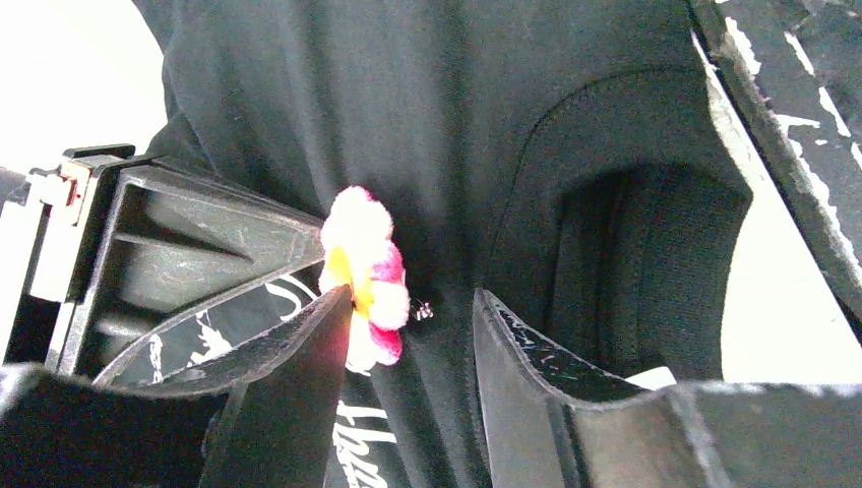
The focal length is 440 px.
1. How far ahead along the tool axis is the black garment at pixel (510, 114) from the TCP? A rough figure will do. Say it as you would aloud.
three centimetres
2. am I lined up on the black garment at pixel (510, 114) to within 4.6 centimetres
(Y/N)
N
